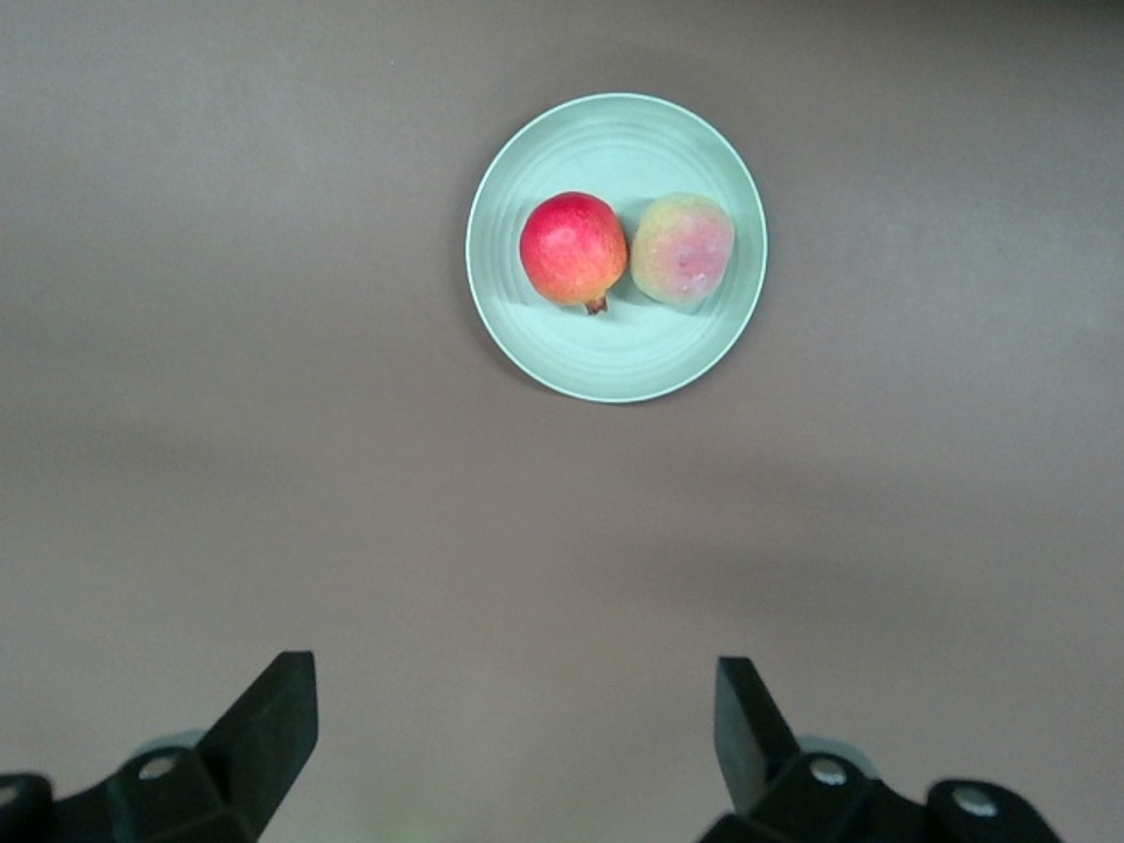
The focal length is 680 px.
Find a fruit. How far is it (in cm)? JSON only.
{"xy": [571, 241], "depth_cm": 45.4}
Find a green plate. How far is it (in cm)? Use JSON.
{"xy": [622, 148], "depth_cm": 51.1}
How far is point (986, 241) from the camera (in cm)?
52.8
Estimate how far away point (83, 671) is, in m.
0.597
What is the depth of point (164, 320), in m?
0.538
